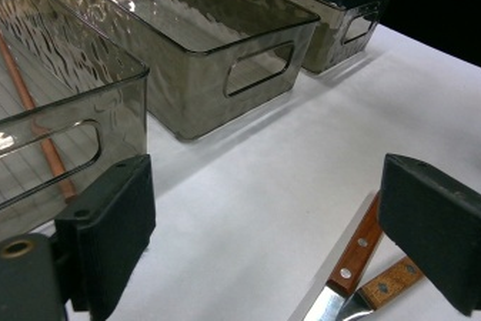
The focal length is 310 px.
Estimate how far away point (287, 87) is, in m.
0.314
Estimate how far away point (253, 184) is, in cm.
22.3
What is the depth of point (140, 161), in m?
0.093
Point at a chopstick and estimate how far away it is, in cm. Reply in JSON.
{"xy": [24, 96], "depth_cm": 23.1}
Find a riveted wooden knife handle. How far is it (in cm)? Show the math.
Location: (344, 278)
Opposite edges: (352, 239), (373, 251)
Size in pixels = √((373 - 352)² + (251 - 239)²) = 24 px
Actual size ≈ 1.4 cm
Depth = focal length · actual size / size in pixels = 310 · 1.4 / 24 = 18.1 cm
